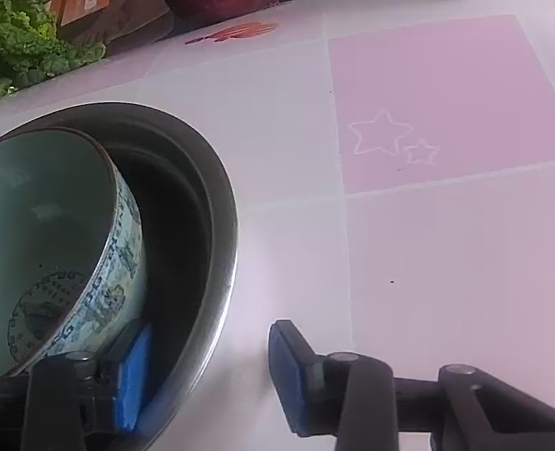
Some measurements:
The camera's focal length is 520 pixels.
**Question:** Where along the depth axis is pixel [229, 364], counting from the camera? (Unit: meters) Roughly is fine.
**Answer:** Approx. 0.18 m

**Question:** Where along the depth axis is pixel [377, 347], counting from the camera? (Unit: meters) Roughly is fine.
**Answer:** Approx. 0.17 m

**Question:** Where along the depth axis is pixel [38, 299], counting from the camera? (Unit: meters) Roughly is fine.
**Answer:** Approx. 0.18 m

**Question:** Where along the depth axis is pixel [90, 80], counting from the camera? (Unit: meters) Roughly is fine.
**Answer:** Approx. 0.31 m

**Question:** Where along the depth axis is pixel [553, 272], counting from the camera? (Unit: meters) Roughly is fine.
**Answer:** Approx. 0.16 m

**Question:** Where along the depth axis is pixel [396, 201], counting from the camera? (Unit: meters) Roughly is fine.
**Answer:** Approx. 0.20 m

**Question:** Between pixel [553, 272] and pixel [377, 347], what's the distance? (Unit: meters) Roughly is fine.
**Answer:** Approx. 0.07 m

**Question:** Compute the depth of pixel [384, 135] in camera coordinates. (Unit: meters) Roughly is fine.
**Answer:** Approx. 0.22 m

